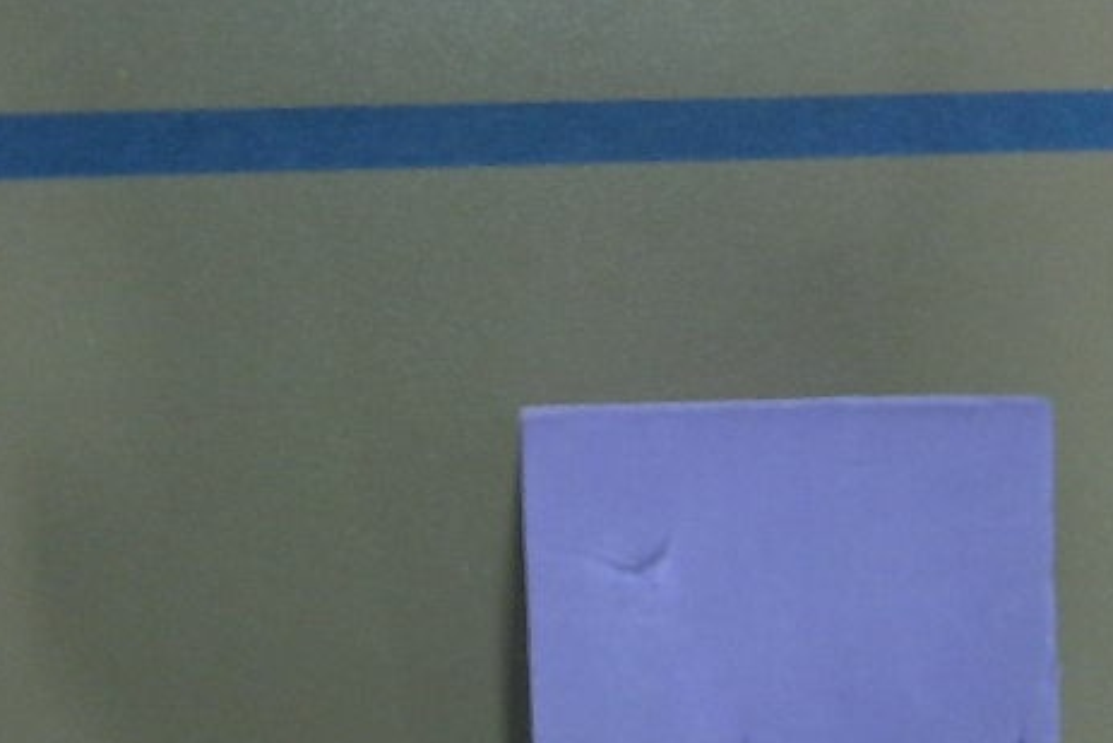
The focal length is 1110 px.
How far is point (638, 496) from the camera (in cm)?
12.5
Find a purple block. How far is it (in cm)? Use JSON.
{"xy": [792, 635], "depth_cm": 12.7}
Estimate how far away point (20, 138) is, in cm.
17.5
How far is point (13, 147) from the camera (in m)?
0.175
